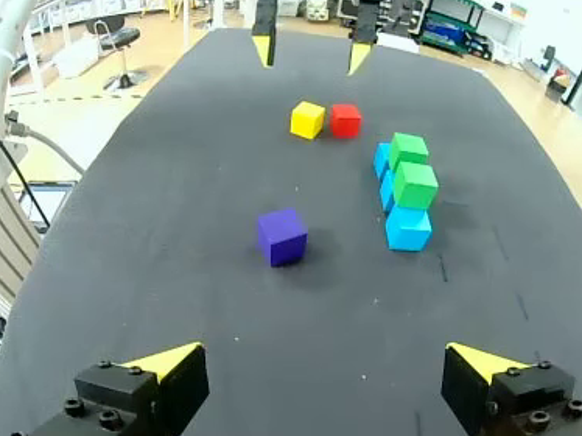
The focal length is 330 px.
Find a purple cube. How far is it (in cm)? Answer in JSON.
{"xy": [283, 232], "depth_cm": 24.6}
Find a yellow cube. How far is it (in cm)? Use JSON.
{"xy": [307, 116], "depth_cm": 36.0}
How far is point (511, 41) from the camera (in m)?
3.641
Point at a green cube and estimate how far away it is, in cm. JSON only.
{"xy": [414, 182], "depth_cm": 26.5}
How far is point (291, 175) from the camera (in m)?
0.334
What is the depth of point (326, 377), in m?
0.211
